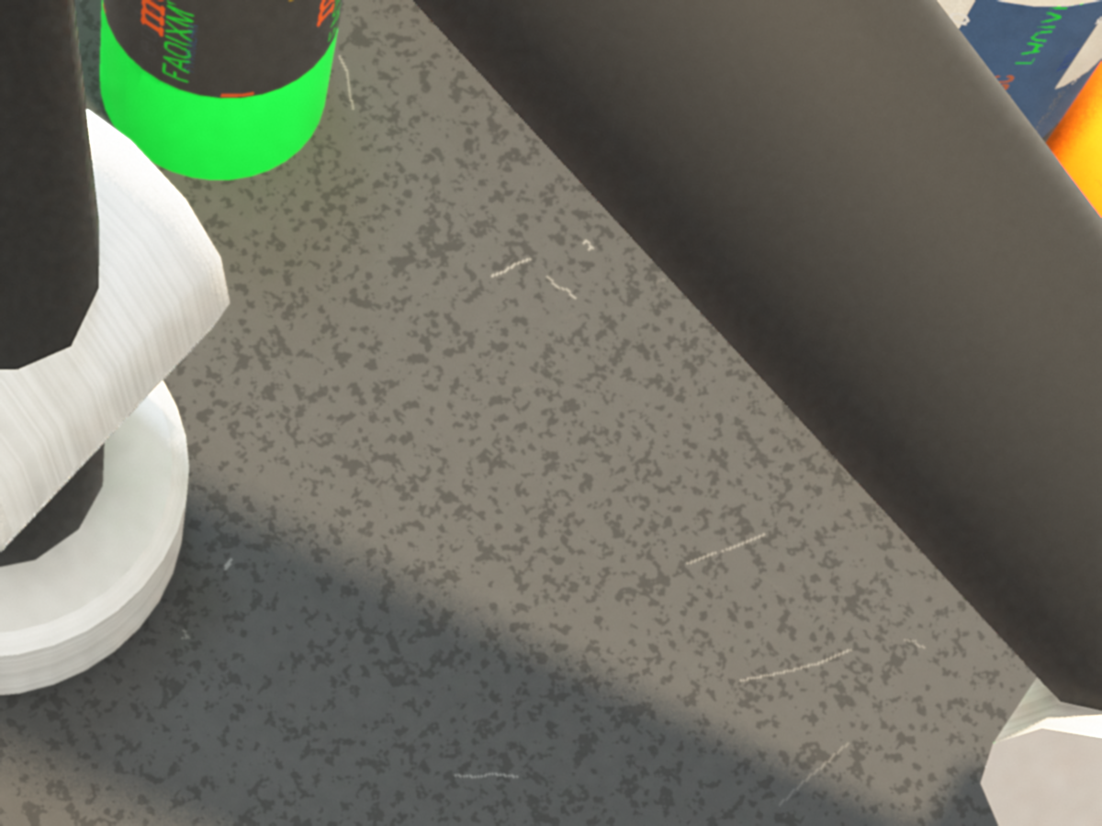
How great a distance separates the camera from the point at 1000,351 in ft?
1.12

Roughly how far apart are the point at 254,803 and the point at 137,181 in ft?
0.54

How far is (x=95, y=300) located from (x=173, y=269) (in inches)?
0.78

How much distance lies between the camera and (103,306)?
482mm

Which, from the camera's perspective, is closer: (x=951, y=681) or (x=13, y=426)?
(x=13, y=426)

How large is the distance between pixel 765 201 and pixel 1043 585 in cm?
8.7

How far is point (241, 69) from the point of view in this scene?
597 millimetres

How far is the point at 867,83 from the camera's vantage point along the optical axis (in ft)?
1.05

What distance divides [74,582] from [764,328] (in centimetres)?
25.7

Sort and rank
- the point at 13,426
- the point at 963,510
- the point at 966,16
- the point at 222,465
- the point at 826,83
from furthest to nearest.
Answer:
the point at 222,465
the point at 966,16
the point at 13,426
the point at 963,510
the point at 826,83

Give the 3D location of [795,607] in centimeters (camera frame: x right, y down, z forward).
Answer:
(6.2, 4.9, 62.1)

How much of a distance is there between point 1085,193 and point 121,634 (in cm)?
27.1

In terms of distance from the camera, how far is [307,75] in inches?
24.30

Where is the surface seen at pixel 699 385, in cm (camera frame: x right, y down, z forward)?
(3.9, -0.7, 64.3)

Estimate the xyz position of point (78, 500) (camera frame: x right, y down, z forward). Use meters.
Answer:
(-0.105, 0.019, 0.543)

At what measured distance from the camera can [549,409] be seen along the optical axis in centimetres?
63.2

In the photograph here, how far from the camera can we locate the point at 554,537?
0.62 meters

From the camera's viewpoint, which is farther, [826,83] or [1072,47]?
[1072,47]

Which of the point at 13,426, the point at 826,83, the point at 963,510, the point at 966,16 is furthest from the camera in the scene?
the point at 966,16

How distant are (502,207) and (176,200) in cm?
17.7

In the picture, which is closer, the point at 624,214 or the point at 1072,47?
the point at 624,214

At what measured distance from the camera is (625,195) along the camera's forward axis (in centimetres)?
32.9

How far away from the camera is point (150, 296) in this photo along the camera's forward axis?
1.607 feet
